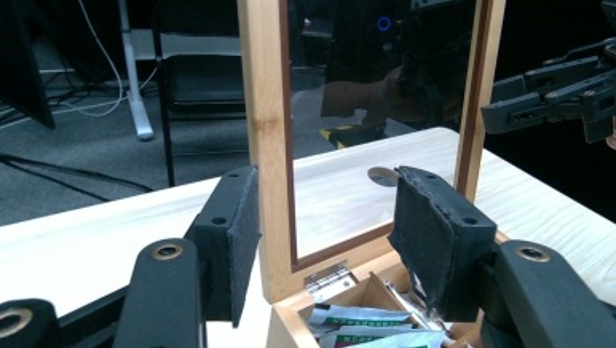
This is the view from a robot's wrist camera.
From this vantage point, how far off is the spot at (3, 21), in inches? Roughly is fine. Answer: 45in
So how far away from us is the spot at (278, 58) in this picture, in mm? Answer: 183mm
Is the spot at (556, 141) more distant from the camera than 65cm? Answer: yes
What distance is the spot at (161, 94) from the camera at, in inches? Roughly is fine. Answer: 44in
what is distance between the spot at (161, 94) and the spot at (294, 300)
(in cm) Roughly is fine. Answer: 105cm
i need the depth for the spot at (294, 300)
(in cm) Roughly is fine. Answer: 23cm
